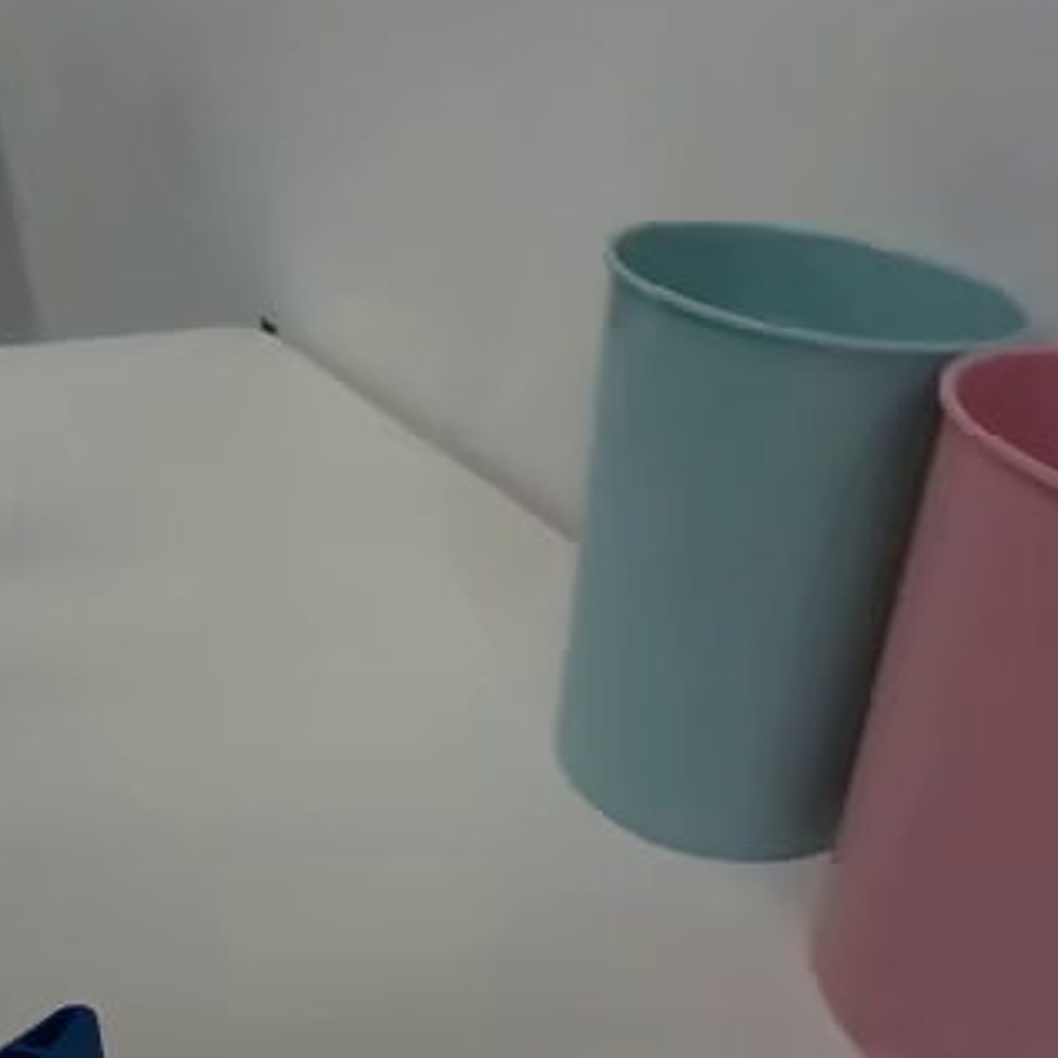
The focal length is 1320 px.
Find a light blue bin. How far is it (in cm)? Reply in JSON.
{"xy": [754, 554], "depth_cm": 47.6}
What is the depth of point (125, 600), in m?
0.650
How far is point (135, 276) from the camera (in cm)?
117.8
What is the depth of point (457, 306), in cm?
82.0
